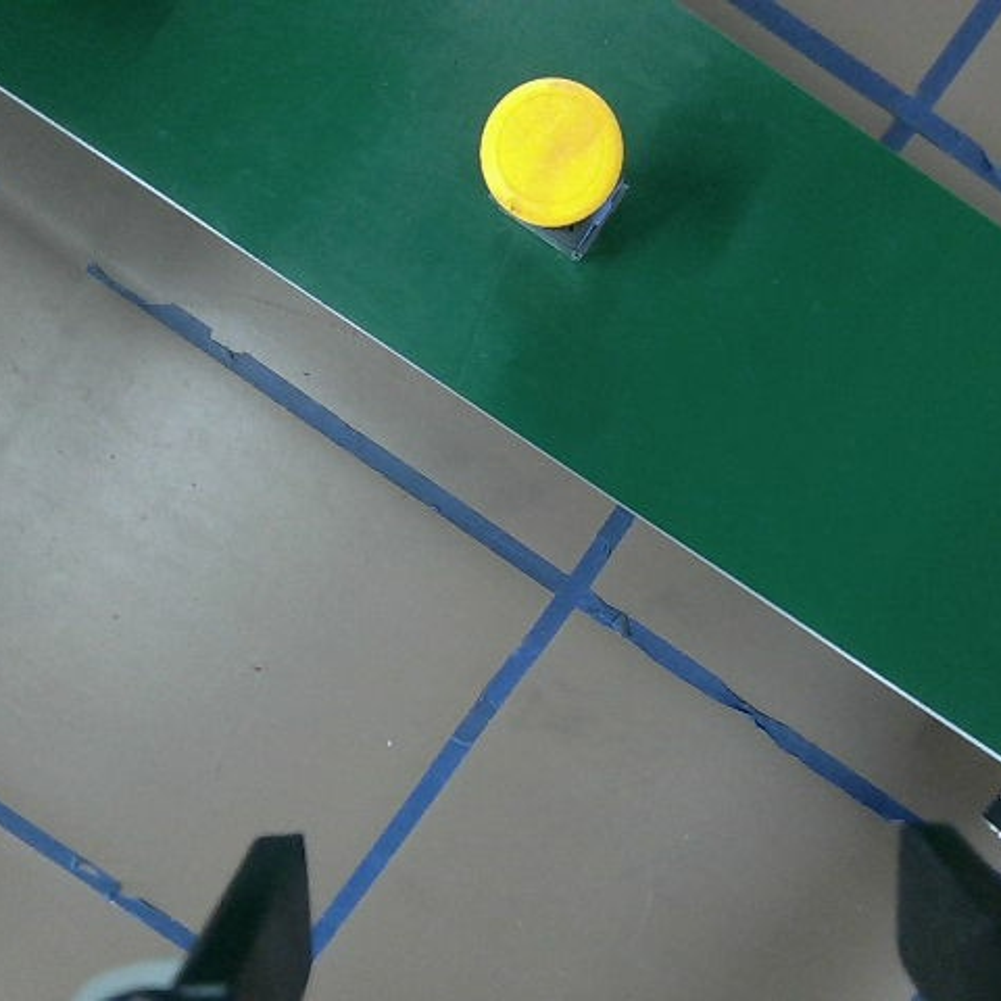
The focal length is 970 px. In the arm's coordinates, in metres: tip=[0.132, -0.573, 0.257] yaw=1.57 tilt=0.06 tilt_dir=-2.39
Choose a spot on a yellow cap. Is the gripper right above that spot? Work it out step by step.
Yellow cap: pixel (551, 144)
Where the gripper would land: (581, 594)
Offset right in the image ≈ -0.006 m
Offset up in the image ≈ 0.144 m
Image right, in the arm's axes = (cos(yaw), sin(yaw)) = (cos(1.57), sin(1.57)) = (0.001, 1.000)
Image up, in the arm's axes = (-sin(yaw), cos(yaw)) = (-1.000, 0.001)
Move = offset right × image right + offset up × image up = -0.006 × (0.001, 1.000) + 0.144 × (-1.000, 0.001) = (-0.144, -0.006) m
New position = tip + move = (0.132, -0.573) + (-0.144, -0.006) = (-0.012, -0.579) m
Length of the move = √((-0.144)² + (-0.006)²) = 0.144 m
Lined up (within 0.02 m)? 0.144 ≥ 0.02, so no
